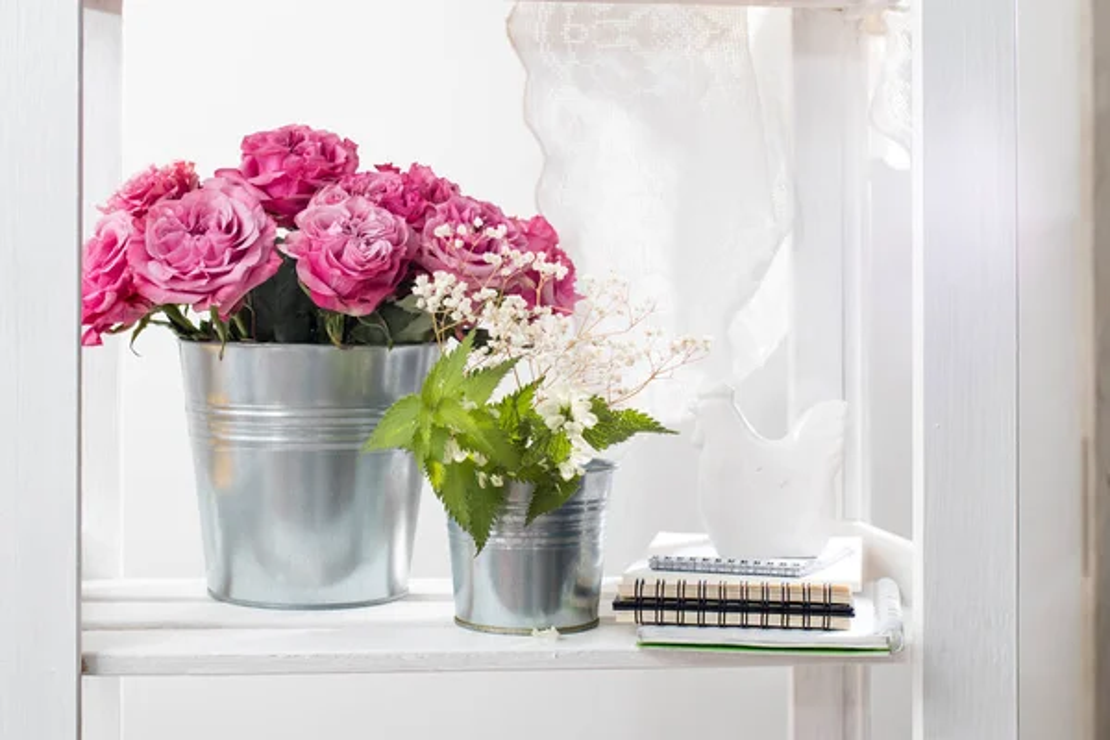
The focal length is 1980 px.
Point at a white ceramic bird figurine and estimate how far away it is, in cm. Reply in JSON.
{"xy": [768, 480], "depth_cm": 131.5}
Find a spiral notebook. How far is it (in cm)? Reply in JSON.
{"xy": [853, 639], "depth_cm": 114.0}
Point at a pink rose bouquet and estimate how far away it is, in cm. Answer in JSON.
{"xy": [308, 248], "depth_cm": 119.5}
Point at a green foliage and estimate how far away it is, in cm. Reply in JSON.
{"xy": [493, 441], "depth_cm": 114.2}
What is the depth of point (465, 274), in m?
1.22
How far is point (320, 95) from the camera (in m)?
1.61
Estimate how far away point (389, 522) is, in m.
1.26
